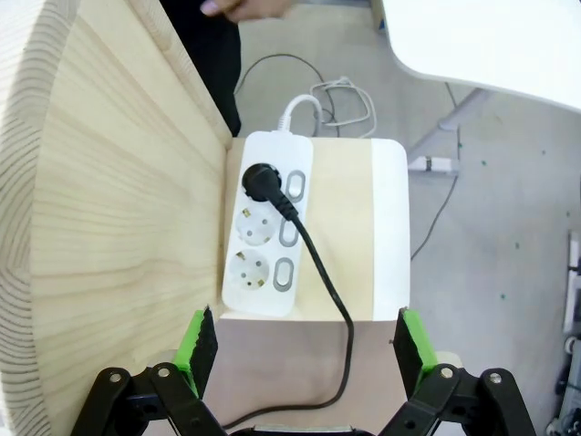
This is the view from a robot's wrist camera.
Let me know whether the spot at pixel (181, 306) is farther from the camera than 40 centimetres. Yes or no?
No.
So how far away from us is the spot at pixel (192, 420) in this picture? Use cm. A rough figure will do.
7 centimetres.
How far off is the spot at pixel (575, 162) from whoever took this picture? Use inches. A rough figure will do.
51 inches.
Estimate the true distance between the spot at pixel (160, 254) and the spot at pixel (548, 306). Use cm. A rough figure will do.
173 centimetres.
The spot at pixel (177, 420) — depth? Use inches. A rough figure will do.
3 inches.
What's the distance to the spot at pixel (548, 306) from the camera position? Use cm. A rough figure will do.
122 centimetres.
